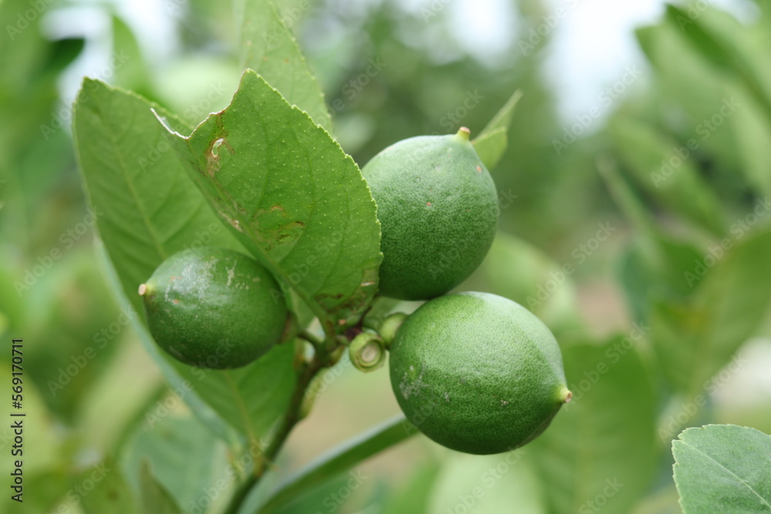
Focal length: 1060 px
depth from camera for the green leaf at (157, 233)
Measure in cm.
32.3 cm, roughly.
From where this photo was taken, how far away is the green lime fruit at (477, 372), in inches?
Roughly 10.8 in.
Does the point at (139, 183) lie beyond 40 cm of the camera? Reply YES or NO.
NO
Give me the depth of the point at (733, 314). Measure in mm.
Depth: 434 mm.
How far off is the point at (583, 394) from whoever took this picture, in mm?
Its depth is about 390 mm.
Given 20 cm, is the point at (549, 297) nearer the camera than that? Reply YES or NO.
NO
